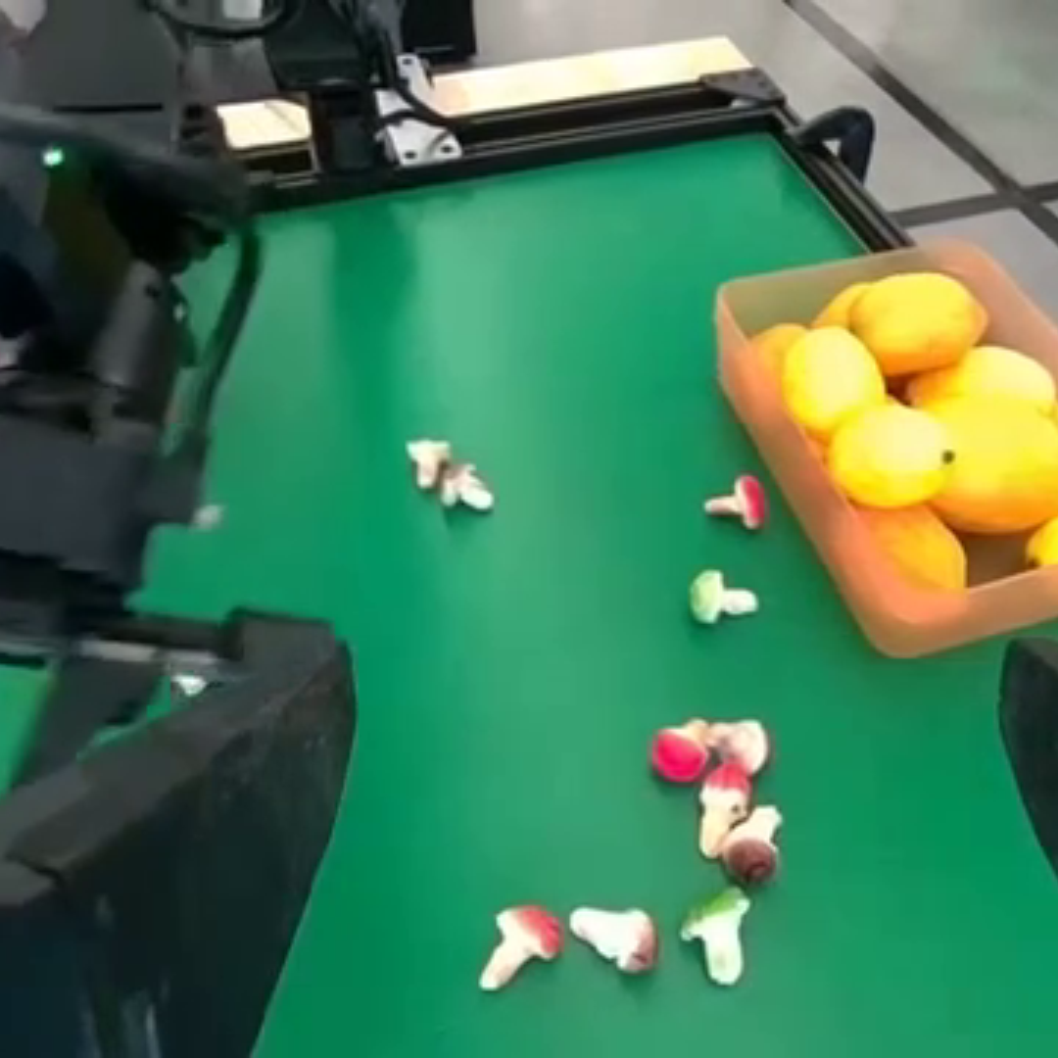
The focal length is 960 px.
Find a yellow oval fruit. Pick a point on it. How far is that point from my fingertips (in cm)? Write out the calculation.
Where the fingertips would meet: at (684, 691), depth ≈ 10.9 cm
Yellow oval fruit: at (891, 454), depth ≈ 47.6 cm
Ahead = object depth − fingertip depth = 47.6 − 10.9 = 36.7 cm
Right of the fingertips ≈ 13.8 cm
Down from the fingertips ≈ -5.5 cm
Total distance = √(ahead² + right² + down²) = √(36.7² + 13.8² + (-5.5)²) = 39.6 cm
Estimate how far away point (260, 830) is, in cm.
8.5
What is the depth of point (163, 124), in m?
0.318
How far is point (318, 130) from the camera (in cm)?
75.4
